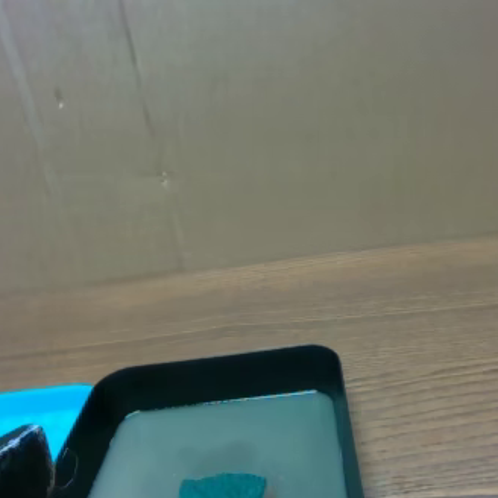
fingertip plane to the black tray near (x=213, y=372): 24.3 centimeters
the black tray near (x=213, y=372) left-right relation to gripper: left
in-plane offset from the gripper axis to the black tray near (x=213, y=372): 5.7 centimeters left, 15.9 centimeters down
